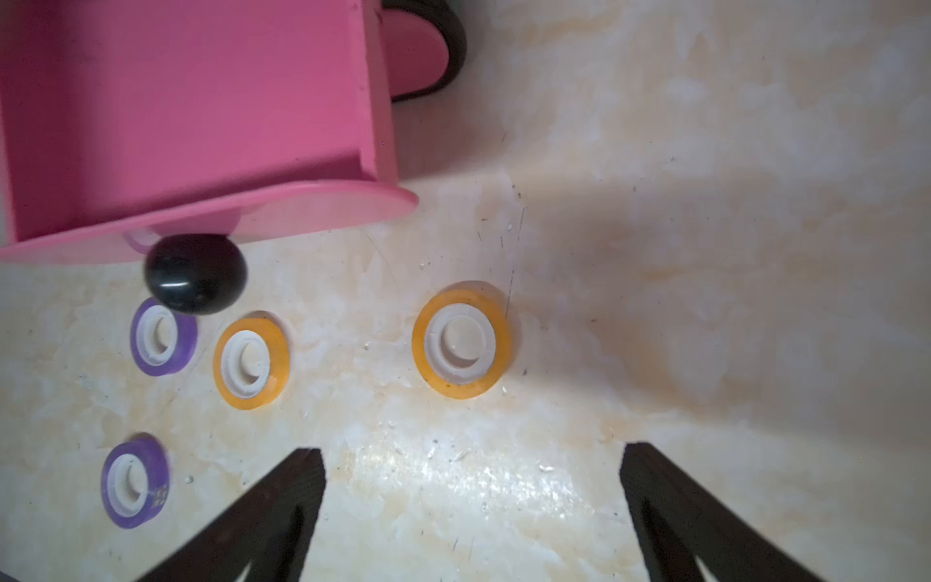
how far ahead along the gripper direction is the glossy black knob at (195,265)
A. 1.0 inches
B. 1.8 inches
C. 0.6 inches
B
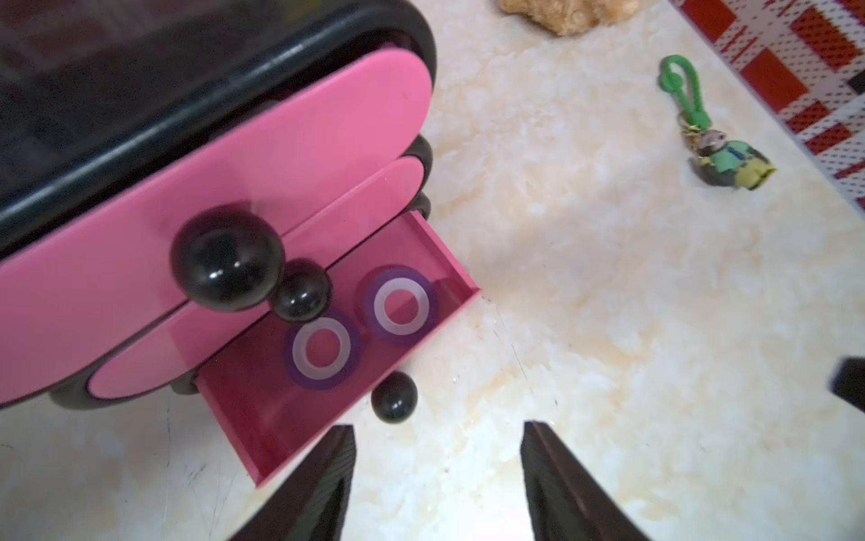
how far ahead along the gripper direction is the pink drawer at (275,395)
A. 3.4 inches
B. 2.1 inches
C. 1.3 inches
A
